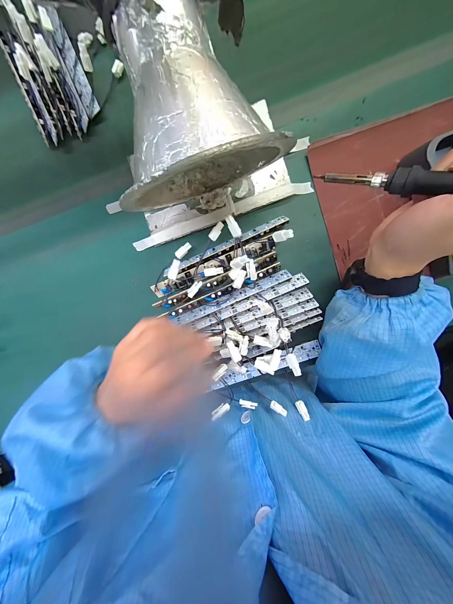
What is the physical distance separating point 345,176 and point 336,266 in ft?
0.438

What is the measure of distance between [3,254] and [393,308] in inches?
21.81

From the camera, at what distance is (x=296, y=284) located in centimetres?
29.1

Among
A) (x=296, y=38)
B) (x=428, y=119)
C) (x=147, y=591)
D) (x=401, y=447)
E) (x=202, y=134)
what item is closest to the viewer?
(x=202, y=134)

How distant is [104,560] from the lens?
0.201 m

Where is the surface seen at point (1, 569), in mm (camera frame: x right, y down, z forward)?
(-236, 280, 217)

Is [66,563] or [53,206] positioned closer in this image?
[66,563]

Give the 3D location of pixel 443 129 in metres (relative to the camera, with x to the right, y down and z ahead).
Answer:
(0.297, -0.236, 0.285)

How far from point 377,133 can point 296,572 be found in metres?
0.483

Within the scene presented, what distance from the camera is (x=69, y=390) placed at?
21.2 cm

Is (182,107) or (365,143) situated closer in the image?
(182,107)

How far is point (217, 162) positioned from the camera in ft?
0.857

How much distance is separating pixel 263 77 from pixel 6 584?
707 millimetres

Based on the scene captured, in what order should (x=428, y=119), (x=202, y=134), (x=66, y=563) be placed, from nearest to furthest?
(x=202, y=134) < (x=66, y=563) < (x=428, y=119)

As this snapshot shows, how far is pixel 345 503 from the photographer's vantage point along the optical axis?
21.6 cm

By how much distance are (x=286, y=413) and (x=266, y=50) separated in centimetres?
57.9

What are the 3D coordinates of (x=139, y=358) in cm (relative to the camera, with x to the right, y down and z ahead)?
(-8.1, 5.3, 19.4)

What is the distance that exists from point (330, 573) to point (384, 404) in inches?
6.72

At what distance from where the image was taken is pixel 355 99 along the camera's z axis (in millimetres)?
293

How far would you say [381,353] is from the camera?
0.724 feet

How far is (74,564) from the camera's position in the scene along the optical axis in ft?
0.645

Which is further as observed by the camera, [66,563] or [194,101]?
[66,563]

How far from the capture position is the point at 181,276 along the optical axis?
0.997 ft
